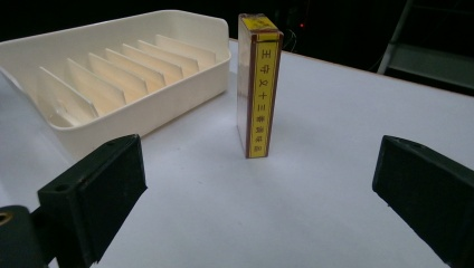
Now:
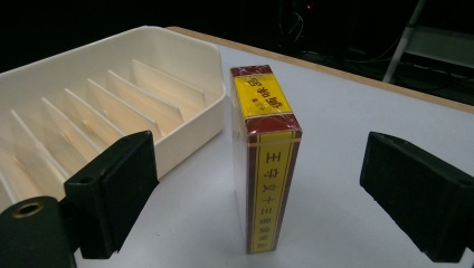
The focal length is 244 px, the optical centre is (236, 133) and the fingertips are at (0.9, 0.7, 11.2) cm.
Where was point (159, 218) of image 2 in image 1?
[178, 139]
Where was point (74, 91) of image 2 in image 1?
[99, 54]
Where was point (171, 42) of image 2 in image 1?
[189, 22]
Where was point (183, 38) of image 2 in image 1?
[199, 17]
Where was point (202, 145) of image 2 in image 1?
[210, 99]
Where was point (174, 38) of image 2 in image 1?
[192, 18]
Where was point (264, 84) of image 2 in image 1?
[261, 20]
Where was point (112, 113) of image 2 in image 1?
[133, 69]
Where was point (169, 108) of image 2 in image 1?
[186, 63]
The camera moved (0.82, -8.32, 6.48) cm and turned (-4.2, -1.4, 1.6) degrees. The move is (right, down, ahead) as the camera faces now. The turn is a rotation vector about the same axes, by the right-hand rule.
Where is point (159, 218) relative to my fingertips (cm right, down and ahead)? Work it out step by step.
Match in image 1: (178, 139)
Lens distortion: small
With the camera's turn undone = (178, 139) rotated by (4.2, 1.4, -1.6) degrees = (184, 123)
Disparity in y = 123 − 218 = -95 px
Pixels from centre = 123 − 133 = -10 px
Depth = (focal length × move down − pixels from centre × move ahead) ÷ disparity = (244 × (-8.32) − (-10) × 6.48) ÷ (-95) = (-2030.08 − (-64.8)) ÷ (-95) = -1965.28 ÷ (-95) = 20.7 cm
Right of the camera = (x − centre x) × depth ÷ focal length = (159 − 236) × 20.7 ÷ 244 = -6.5 cm
Down from the camera = (y − centre y) × depth ÷ focal length = (218 − 133) × 20.7 ÷ 244 = 7.2 cm
Offset = (right, down, depth) − fingertips = (-6.5, 7.2, 20.7) − (0.9, 0.7, 11.2) = (-7.4, 6.5, 9.5) cm
Is that point where the fingertips would close? no
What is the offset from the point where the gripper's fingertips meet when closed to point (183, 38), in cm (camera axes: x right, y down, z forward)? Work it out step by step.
Match in image 1: (199, 17)
Lens distortion: small
With the camera's turn undone = (199, 17) rotated by (4.2, 1.4, -1.6) degrees = (200, -4)
Disparity in y = -4 − 38 = -42 px
Pixels from centre = -4 − 133 = -137 px
Depth = (focal length × move down − pixels from centre × move ahead) ÷ disparity = (244 × (-8.32) − (-137) × 6.48) ÷ (-42) = (-2030.08 − (-887.76)) ÷ (-42) = -1142.32 ÷ (-42) = 27.2 cm
Right of the camera = (x − centre x) × depth ÷ focal length = (183 − 236) × 27.2 ÷ 244 = -5.9 cm
Down from the camera = (y − centre y) × depth ÷ focal length = (38 − 133) × 27.2 ÷ 244 = -10.6 cm
Offset = (right, down, depth) − fingertips = (-5.9, -10.6, 27.2) − (0.9, 0.7, 11.2) = (-6.8, -11.3, 16.0) cm
Is that point where the fingertips would close? no
